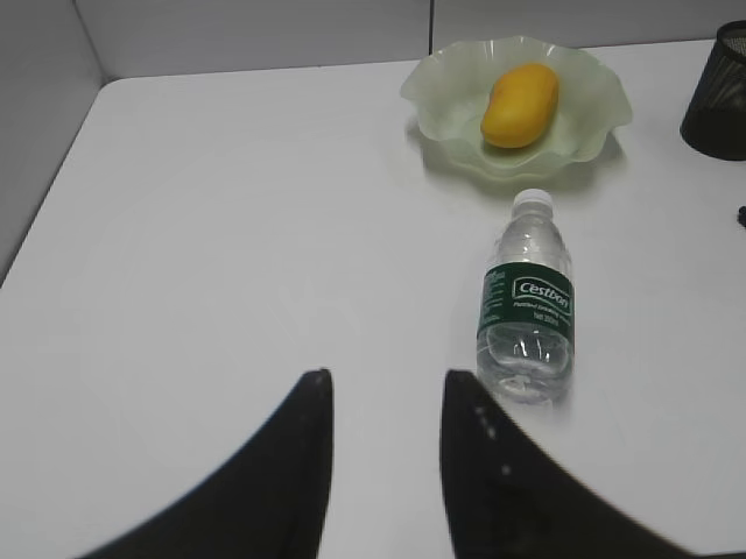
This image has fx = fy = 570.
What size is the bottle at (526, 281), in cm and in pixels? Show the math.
Physical size ≈ 16.0 cm
Opposite edges: (524, 402), (528, 190)
Apparent size = √((528 − 524)² + (402 − 190)²) = 212 px
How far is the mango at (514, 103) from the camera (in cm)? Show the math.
Physical size ≈ 6.3 cm
Opposite edges: (491, 95), (552, 116)
Apparent size = √((552 − 491)² + (116 − 95)²) = 65 px
Distance from the camera = focal length × physical size / apparent size = 570 × 6.3 / 65 = 55.2 cm
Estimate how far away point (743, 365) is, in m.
0.398
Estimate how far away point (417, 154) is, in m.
0.576
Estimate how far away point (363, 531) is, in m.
0.334
